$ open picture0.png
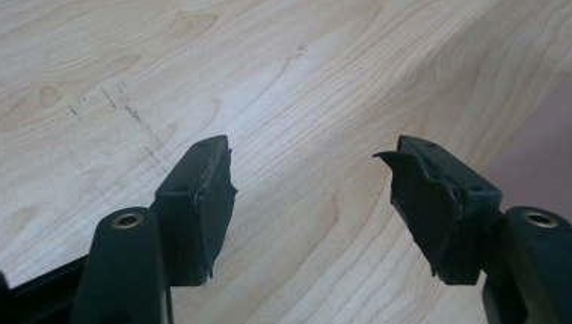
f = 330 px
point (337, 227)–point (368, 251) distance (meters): 0.02
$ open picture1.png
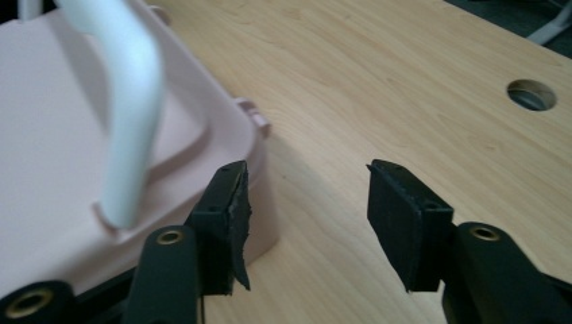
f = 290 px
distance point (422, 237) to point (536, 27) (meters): 1.83
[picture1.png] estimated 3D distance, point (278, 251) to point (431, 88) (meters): 0.26
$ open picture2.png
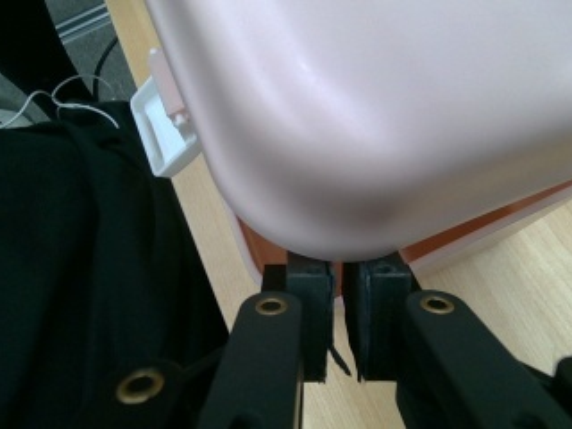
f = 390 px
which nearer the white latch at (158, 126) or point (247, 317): point (247, 317)
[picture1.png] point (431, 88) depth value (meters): 0.35
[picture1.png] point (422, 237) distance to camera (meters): 0.07
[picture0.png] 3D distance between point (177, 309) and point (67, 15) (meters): 0.20
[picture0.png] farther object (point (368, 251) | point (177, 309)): point (368, 251)
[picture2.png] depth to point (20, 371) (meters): 0.20
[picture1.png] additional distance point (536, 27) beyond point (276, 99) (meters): 1.00
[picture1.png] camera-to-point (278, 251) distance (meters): 0.26
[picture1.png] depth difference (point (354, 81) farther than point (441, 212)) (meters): 0.29
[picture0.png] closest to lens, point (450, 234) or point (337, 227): point (450, 234)
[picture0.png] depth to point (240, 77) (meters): 0.23
